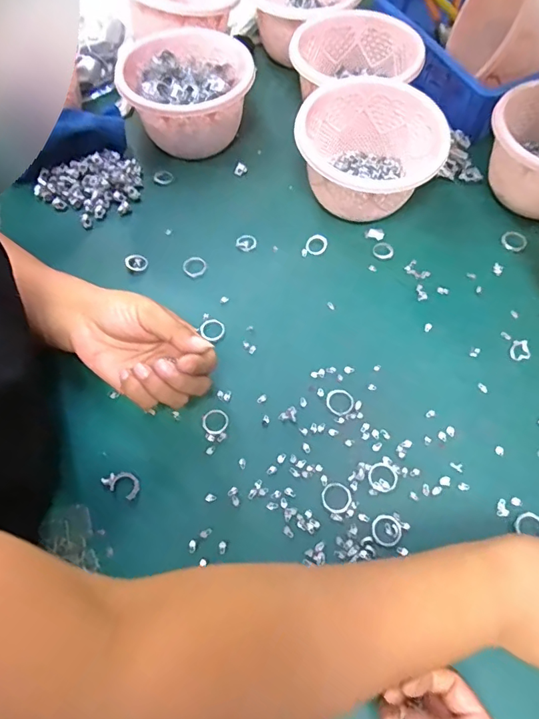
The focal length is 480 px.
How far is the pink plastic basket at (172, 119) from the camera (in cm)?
56.5
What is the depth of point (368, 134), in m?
0.464
